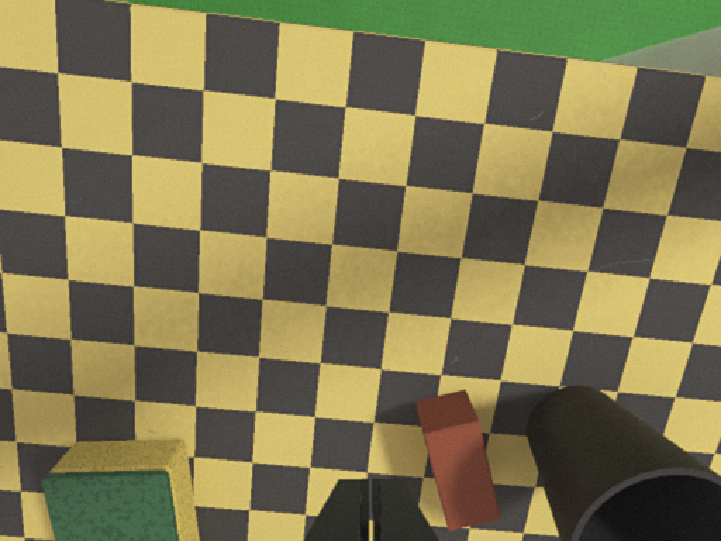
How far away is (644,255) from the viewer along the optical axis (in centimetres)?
25.5

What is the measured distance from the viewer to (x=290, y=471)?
0.941 feet

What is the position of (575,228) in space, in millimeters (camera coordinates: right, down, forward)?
(109, -21, 250)

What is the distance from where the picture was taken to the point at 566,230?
9.86 inches

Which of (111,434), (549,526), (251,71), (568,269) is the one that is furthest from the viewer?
(549,526)

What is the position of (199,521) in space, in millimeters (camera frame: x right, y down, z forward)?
(-96, 150, 296)

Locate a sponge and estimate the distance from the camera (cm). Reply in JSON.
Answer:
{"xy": [123, 492], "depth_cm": 25.0}

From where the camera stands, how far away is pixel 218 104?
9.14 inches

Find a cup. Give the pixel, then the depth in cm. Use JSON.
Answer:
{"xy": [614, 457], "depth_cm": 20.5}

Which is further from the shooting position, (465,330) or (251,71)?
(465,330)

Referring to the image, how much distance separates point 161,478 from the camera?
0.815 ft

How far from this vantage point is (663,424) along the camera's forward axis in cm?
28.2

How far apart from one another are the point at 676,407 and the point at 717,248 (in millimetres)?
92

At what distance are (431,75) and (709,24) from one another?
1225 millimetres

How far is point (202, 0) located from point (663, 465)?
1.190m

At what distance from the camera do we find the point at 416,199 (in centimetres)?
24.5

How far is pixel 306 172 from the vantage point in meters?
0.241

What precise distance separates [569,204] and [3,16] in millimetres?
277

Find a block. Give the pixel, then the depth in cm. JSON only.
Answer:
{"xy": [458, 459], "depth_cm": 24.8}

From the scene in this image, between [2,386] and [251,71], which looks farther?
[2,386]
